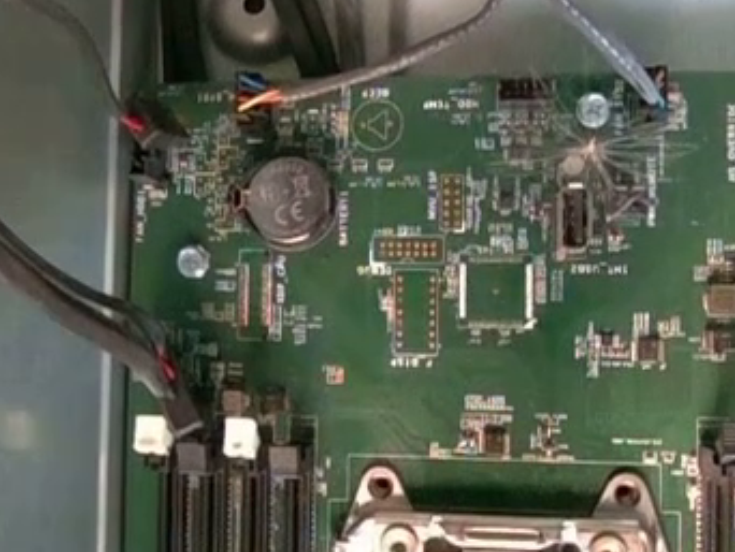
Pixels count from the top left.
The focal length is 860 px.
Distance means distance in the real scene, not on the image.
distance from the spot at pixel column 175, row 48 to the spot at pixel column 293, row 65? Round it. 3 centimetres
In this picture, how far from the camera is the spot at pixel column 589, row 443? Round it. 19 centimetres
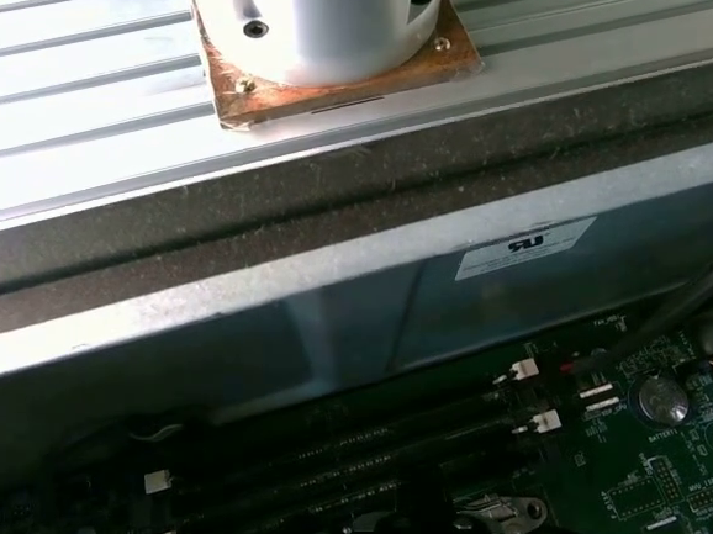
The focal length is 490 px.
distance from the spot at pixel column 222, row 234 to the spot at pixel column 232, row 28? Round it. 25 centimetres
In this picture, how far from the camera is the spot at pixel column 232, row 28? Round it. 27 centimetres
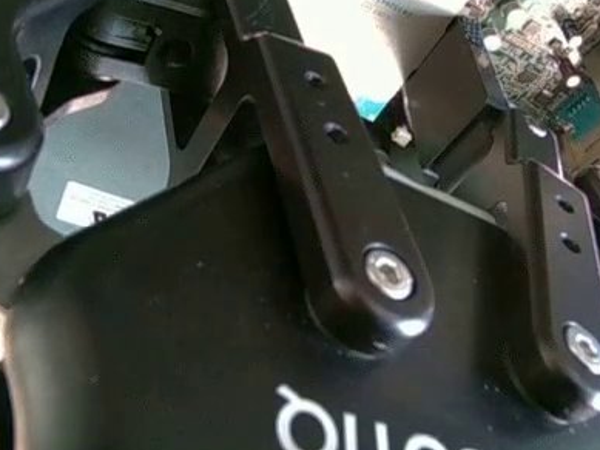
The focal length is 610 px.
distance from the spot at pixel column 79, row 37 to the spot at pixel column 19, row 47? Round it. 3 centimetres
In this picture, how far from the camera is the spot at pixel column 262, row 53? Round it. 10 centimetres
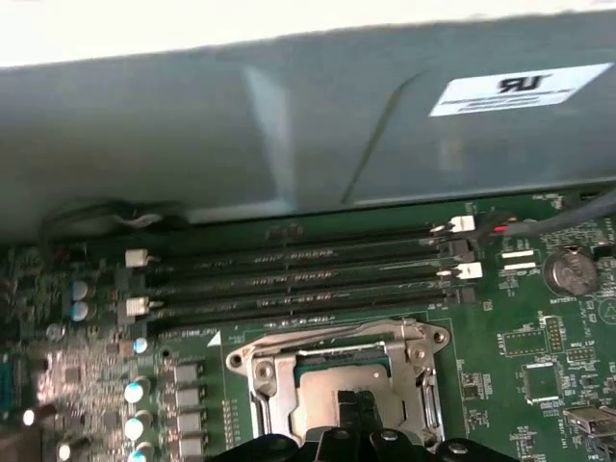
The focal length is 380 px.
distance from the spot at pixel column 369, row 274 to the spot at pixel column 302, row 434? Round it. 8 centimetres
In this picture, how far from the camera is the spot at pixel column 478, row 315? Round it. 18 centimetres
